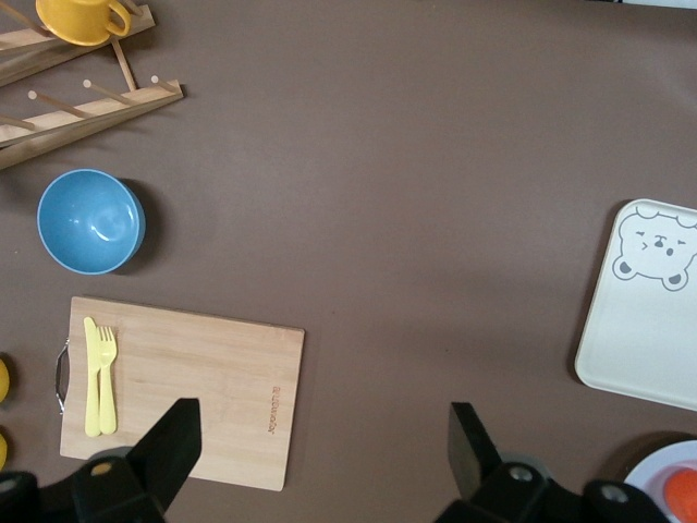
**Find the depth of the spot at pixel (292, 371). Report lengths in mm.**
583 millimetres

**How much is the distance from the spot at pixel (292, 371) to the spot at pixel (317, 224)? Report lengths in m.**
0.204 metres

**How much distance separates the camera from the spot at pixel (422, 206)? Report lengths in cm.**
57.3 centimetres

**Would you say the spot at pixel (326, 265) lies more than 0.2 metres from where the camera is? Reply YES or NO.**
YES

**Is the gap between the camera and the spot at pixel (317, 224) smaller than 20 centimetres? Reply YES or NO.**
NO

